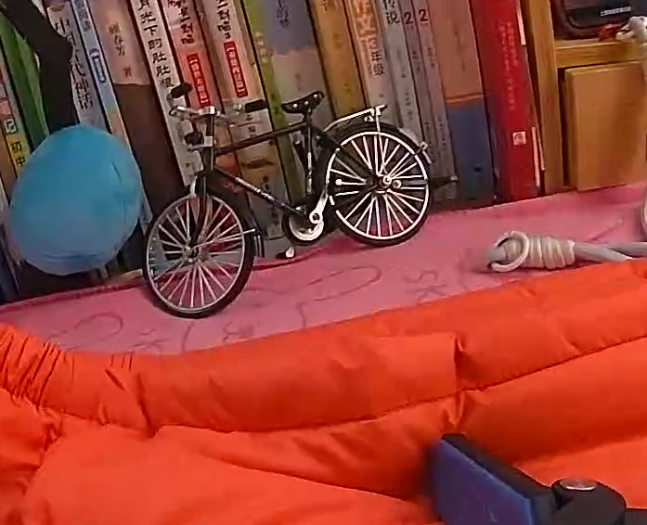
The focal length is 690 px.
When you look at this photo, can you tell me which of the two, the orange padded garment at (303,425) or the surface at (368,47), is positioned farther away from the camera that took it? the surface at (368,47)
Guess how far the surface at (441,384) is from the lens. about 151 mm
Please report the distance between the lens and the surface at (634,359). about 151 mm
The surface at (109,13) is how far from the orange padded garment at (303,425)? about 277 mm
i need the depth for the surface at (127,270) about 367 mm
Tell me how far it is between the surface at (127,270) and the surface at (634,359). about 282 mm
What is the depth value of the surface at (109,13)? about 338 mm
